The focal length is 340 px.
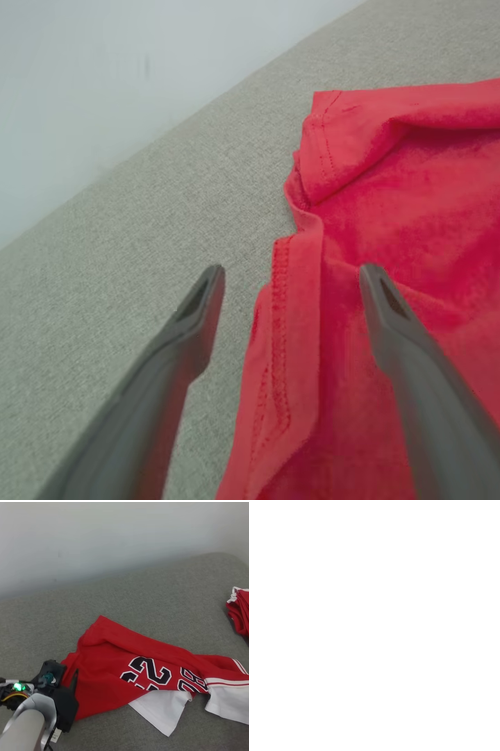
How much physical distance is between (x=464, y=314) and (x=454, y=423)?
0.249ft

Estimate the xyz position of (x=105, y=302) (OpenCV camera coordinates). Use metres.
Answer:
(-0.081, 0.030, 0.197)

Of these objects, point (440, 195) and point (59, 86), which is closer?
point (440, 195)

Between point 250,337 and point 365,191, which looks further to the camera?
point 365,191

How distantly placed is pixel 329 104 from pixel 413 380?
179 millimetres

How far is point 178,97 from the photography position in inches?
18.03

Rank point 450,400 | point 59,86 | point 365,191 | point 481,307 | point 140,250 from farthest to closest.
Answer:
point 59,86
point 140,250
point 365,191
point 481,307
point 450,400

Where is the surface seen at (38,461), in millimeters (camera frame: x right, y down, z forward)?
(-96, 96, 155)

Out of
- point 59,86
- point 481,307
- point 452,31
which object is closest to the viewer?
point 481,307

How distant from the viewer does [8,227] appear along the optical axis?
0.441 metres

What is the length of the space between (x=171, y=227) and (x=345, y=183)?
0.355 feet

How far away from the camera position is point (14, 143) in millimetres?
396

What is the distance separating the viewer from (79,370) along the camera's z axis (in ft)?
0.575

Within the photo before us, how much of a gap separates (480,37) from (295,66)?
13.9cm

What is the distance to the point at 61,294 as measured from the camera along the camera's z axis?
215mm

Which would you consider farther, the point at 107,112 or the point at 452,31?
the point at 107,112

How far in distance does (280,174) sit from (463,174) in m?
0.101

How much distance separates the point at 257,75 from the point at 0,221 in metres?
0.354

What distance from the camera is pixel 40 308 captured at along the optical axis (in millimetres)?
214

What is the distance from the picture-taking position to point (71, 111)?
40.7cm

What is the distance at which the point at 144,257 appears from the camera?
209mm

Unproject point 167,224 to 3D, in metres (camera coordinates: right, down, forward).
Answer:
(-0.051, -0.016, 0.219)

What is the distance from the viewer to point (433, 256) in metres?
0.133
